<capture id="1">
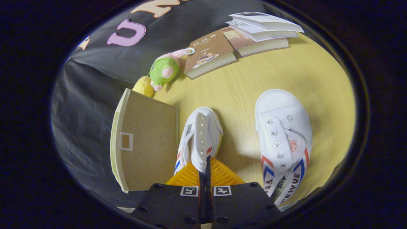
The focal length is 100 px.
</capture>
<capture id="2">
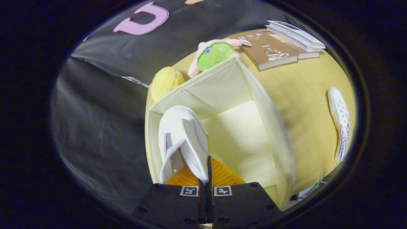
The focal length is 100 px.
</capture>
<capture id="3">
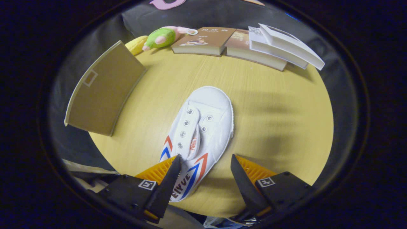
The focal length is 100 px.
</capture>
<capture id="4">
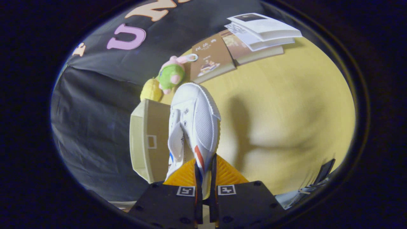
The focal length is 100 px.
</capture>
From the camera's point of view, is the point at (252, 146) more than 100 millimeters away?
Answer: Yes
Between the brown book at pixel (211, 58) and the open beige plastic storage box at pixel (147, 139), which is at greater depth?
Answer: The brown book
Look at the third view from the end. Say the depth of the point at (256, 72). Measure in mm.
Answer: 265 millimeters
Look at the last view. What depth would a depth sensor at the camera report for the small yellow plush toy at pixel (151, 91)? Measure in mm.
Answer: 500 millimeters
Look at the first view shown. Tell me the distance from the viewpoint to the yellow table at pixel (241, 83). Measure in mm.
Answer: 218 millimeters
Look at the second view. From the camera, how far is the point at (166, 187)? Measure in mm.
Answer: 62 millimeters
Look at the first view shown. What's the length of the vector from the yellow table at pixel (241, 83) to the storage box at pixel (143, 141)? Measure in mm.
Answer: 269 millimeters
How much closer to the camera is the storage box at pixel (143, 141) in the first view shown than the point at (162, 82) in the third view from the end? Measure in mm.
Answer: 154 millimeters
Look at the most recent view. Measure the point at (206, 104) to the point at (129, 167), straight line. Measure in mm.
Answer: 995 millimeters
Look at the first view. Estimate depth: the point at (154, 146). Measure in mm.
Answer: 213 millimeters
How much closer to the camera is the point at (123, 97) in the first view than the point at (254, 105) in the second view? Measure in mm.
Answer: 58 millimeters
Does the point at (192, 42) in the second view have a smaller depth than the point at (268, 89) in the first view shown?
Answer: No
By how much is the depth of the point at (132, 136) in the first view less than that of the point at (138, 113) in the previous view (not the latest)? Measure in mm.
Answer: 44 millimeters
